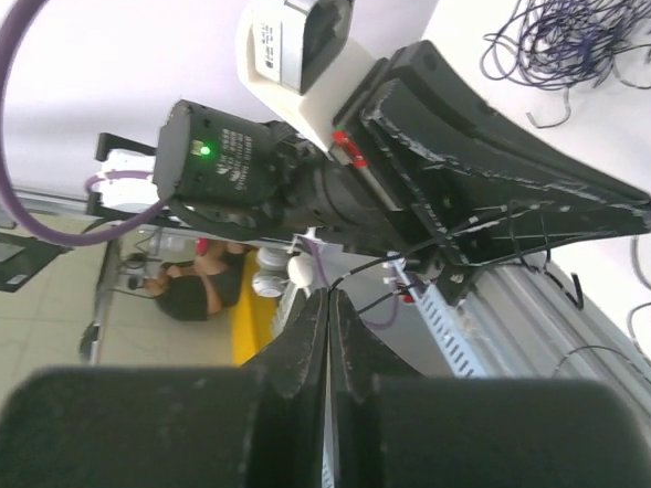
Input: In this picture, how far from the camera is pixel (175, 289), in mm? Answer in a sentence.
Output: Pixel (175, 289) appears at a camera distance of 3017 mm.
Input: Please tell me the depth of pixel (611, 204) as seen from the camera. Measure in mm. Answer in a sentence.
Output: Relative to the camera, pixel (611, 204) sits at a depth of 168 mm.
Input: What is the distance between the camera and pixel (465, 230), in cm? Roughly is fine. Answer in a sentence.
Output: The camera is separated from pixel (465, 230) by 20 cm.
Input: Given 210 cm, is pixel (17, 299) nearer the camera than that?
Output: no
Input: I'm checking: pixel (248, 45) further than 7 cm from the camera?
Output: yes
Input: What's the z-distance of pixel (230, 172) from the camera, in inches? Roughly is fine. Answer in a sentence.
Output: Pixel (230, 172) lies at roughly 9 in from the camera.
